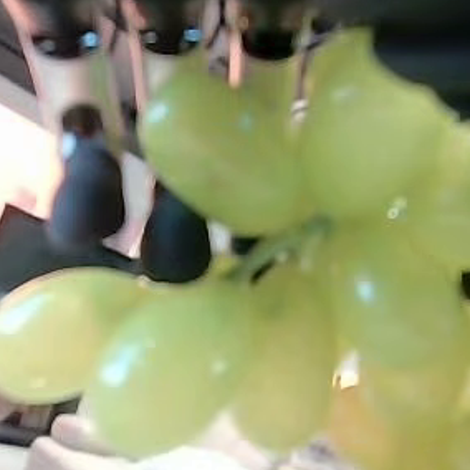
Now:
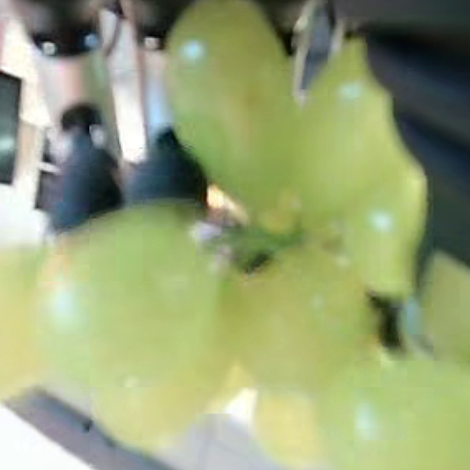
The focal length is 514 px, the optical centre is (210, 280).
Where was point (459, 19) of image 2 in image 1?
on the gripper
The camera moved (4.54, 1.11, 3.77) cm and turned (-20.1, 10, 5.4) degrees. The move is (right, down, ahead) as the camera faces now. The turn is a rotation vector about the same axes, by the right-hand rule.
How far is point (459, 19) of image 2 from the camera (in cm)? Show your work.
In image 1: it moves with the camera, so can't triangulate
Depth ≈ 4.4 cm
